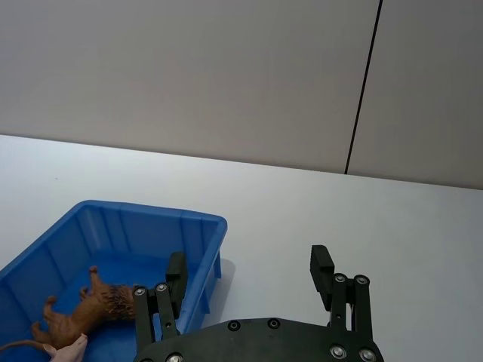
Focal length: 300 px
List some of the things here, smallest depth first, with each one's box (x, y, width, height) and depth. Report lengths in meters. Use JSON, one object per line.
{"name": "brown lion figurine", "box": [0, 266, 134, 85], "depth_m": 0.275}
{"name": "blue plastic bin", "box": [0, 201, 227, 161], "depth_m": 0.358}

